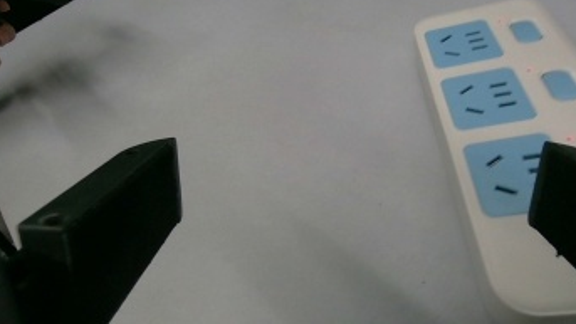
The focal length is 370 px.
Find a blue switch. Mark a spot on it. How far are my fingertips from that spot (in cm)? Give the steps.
Where the fingertips would meet: pixel (345, 143), depth ≈ 11.2 cm
Blue switch: pixel (558, 79), depth ≈ 16.4 cm
Forward = object depth - fingertip depth = 16.4 - 11.2 = 5.2 cm
Right of the fingertips ≈ 10.1 cm
Down from the fingertips ≈ -2.6 cm
Straight-line distance = sqrt(forward^2 + right^2 + down^2) = sqrt(5.2^2 + 10.1^2 + (-2.6)^2) = 11.7 cm
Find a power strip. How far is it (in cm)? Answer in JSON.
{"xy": [516, 89], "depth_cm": 16.7}
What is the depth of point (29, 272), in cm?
5.5
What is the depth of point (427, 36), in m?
0.209
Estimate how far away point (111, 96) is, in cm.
32.2
